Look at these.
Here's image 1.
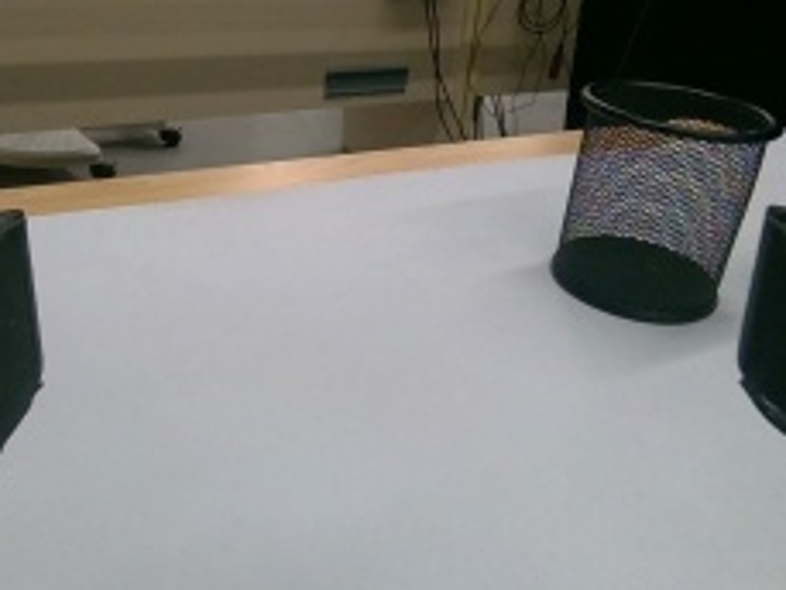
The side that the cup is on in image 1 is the right.
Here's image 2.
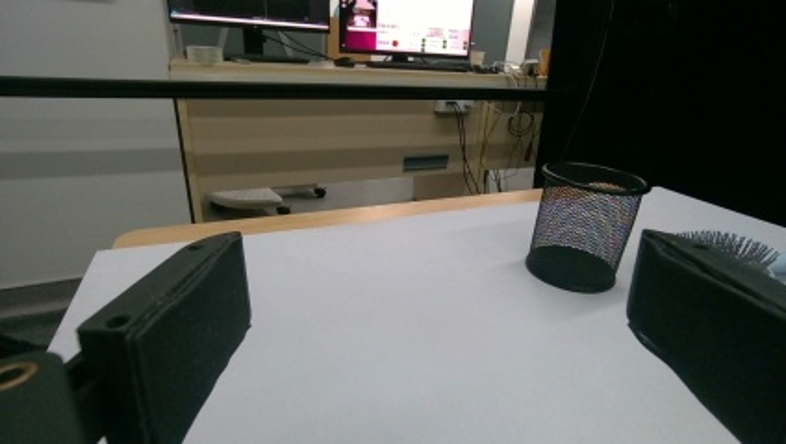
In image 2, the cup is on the right.
